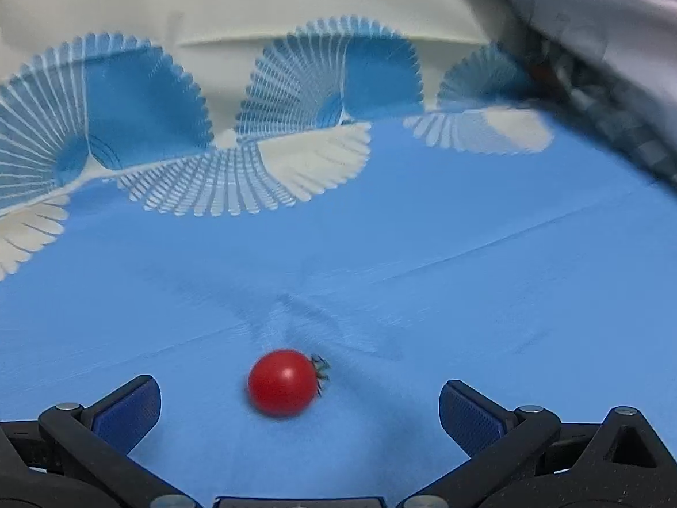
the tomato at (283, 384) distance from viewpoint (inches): 7.3
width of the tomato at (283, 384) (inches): 1.3
